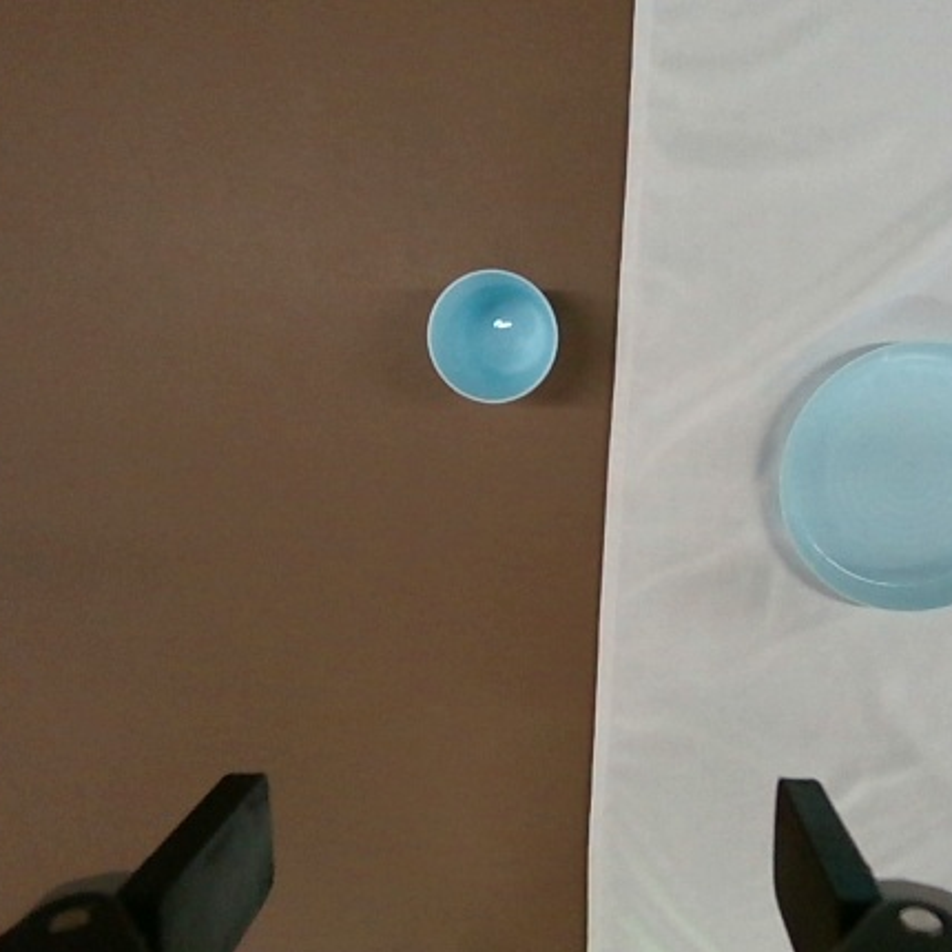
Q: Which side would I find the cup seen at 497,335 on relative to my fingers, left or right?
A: left
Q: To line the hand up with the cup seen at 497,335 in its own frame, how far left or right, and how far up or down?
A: left: 1.7 inches, up: 5.4 inches
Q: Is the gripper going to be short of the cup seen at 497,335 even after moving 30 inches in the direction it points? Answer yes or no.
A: no
